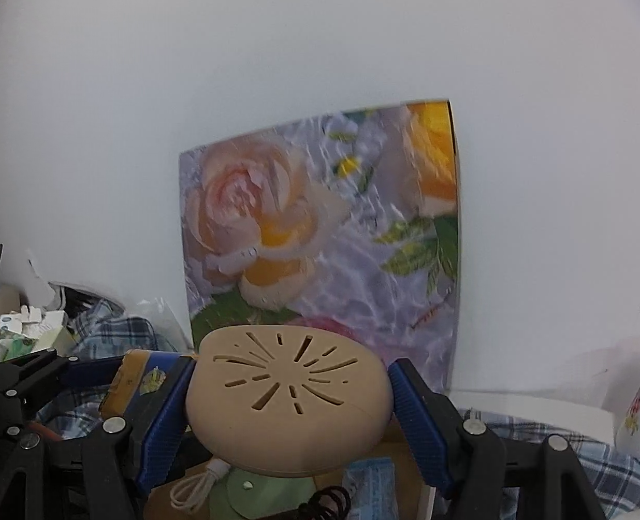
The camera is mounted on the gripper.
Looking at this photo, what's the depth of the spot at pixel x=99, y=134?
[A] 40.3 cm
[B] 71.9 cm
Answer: A
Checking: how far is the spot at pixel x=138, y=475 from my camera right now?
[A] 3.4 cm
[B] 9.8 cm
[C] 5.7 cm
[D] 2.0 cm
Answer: C
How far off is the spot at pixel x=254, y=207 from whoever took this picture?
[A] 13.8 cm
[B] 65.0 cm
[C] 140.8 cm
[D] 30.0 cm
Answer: D
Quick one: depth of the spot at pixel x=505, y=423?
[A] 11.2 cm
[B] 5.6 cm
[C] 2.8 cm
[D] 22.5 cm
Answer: D
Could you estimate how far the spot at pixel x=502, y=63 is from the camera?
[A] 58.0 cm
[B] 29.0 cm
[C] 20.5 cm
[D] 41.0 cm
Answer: C
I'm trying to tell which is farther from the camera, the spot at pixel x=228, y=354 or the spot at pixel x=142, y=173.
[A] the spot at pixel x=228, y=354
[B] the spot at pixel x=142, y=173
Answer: B
